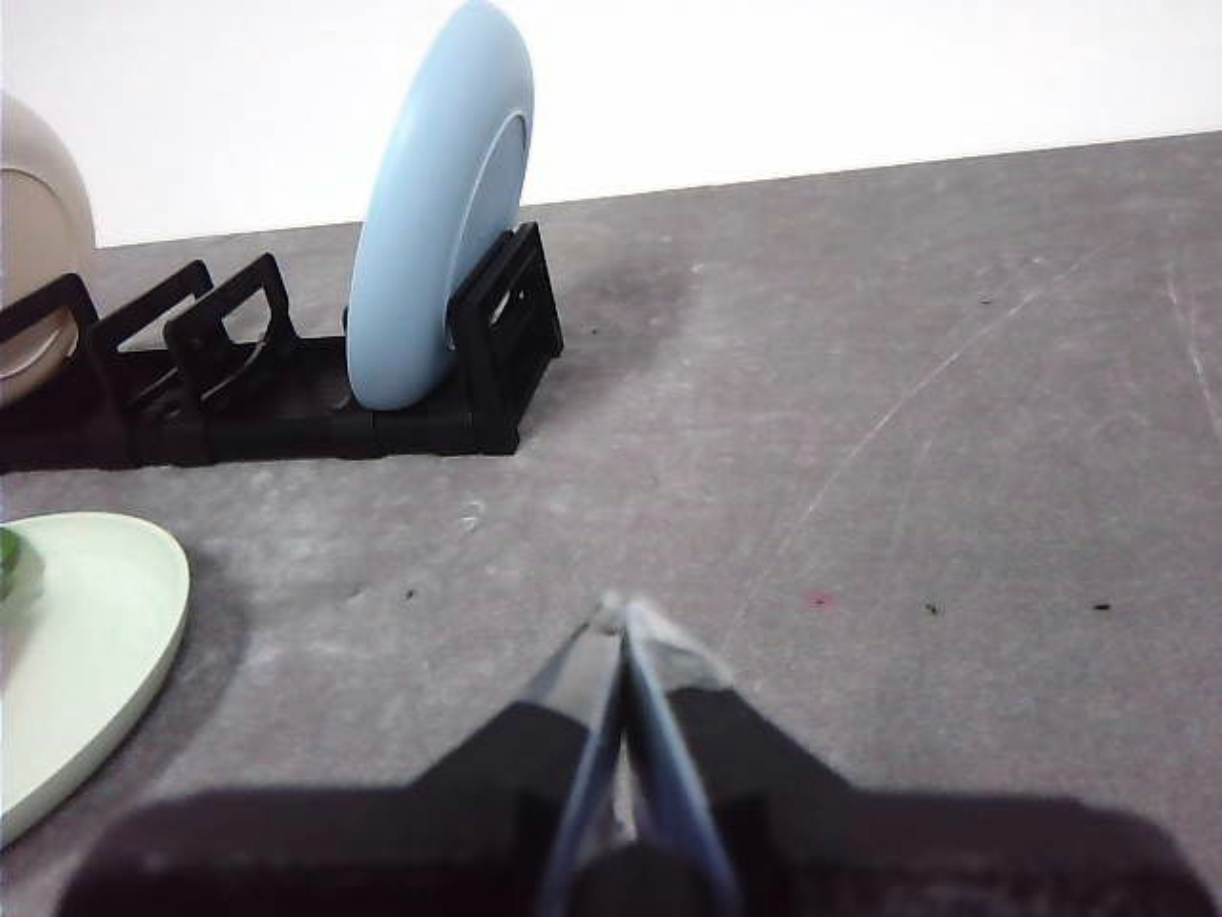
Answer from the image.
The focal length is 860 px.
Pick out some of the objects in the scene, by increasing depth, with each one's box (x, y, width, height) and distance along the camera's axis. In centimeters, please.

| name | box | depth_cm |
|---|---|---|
| light blue plate | [348, 0, 185, 411] | 34.2 |
| light green plate | [0, 512, 189, 334] | 35.1 |
| green object | [0, 527, 21, 46] | 37.2 |
| black dish rack | [0, 222, 563, 250] | 50.4 |

